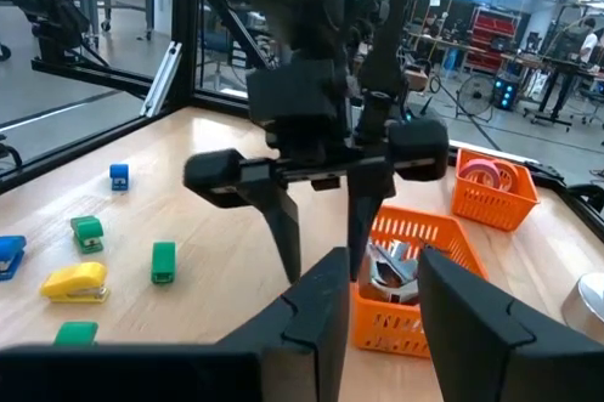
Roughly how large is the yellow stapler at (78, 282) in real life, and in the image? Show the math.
Actual size ≈ 3.8 cm
Edges: (45, 282), (103, 282)
Apparent size = 103 − 45 = 58 px
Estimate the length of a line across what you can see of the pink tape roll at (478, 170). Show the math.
Actual size ≈ 5.4 cm
Edges: (464, 165), (498, 176)
Apparent size = √((498 − 464)² + (176 − 165)²) = 36 px
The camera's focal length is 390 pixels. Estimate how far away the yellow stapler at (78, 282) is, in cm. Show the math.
Distance from the camera = focal length × actual size / apparent size = 390 × 3.8 / 58 = 25.6 cm
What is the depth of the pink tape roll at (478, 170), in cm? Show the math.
Distance from the camera = focal length × actual size / apparent size = 390 × 5.4 / 36 = 58.5 cm
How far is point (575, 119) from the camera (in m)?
4.18
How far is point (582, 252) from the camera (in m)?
0.53
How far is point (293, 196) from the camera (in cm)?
49.8
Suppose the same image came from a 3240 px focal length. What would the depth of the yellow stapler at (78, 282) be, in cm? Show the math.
Distance from the camera = focal length × actual size / apparent size = 3240 × 3.8 / 58 = 212.3 cm
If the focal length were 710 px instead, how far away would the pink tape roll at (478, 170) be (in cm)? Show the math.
Distance from the camera = focal length × actual size / apparent size = 710 × 5.4 / 36 = 106.5 cm
